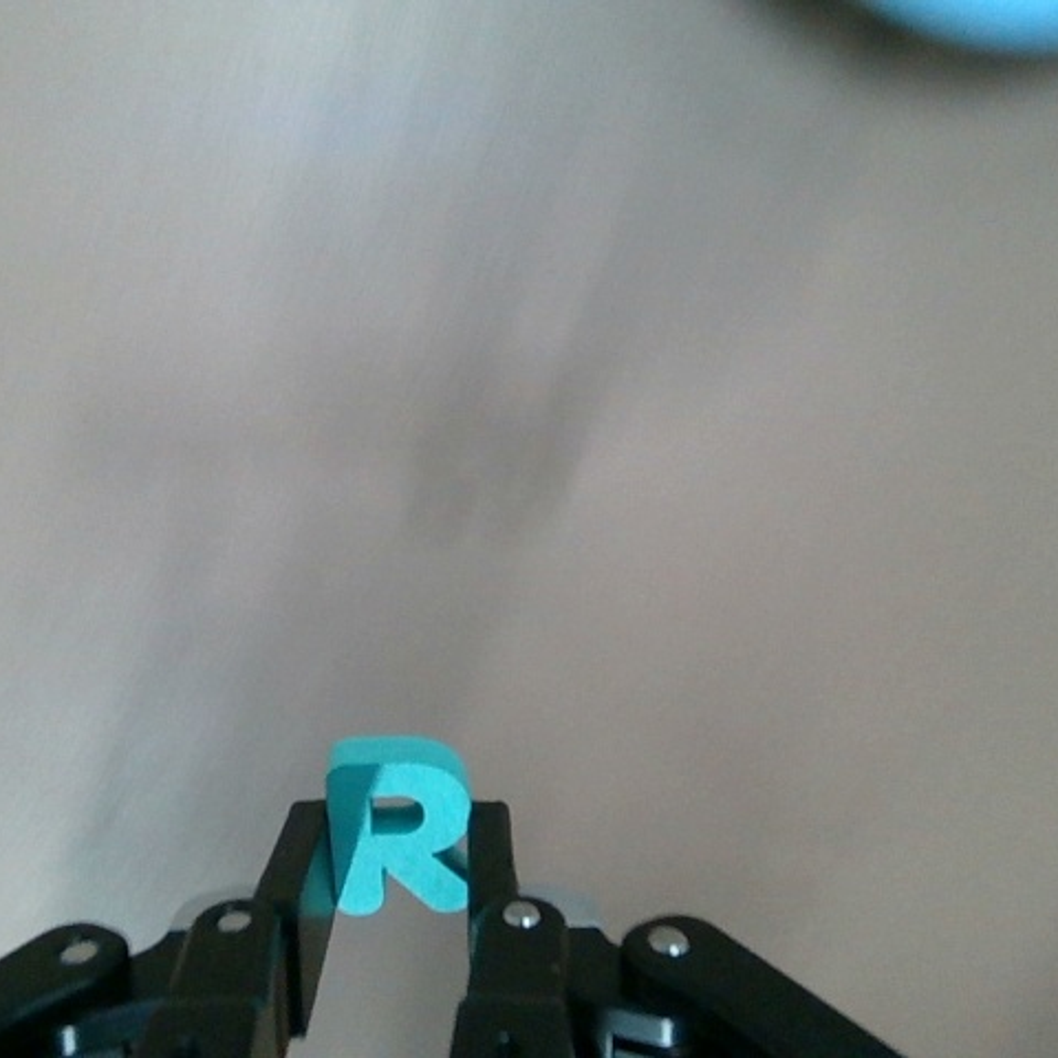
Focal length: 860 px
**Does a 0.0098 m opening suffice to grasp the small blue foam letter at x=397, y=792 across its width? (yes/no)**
No.

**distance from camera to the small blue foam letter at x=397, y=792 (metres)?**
0.142

